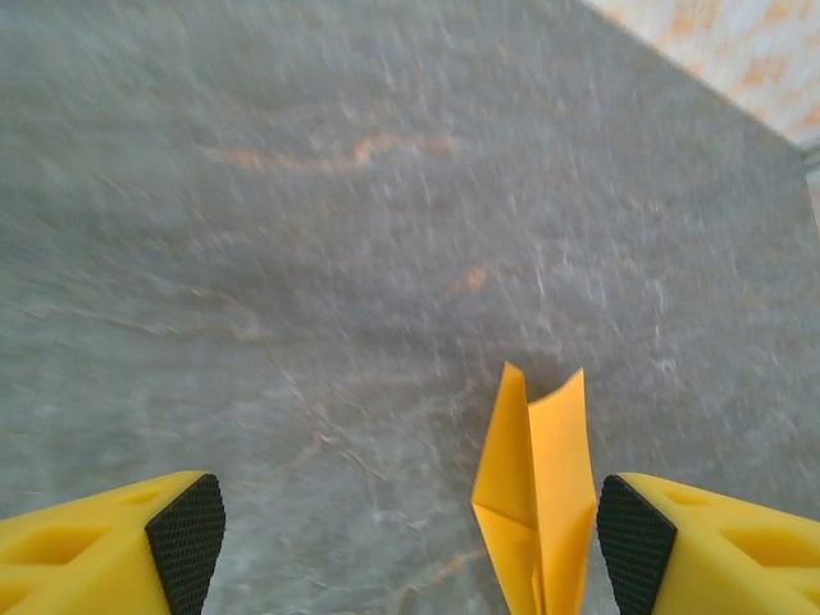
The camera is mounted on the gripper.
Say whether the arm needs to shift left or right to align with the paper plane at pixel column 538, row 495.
right
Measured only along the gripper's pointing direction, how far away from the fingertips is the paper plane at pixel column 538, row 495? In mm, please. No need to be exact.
approx. 158 millimetres
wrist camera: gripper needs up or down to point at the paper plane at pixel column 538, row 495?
down
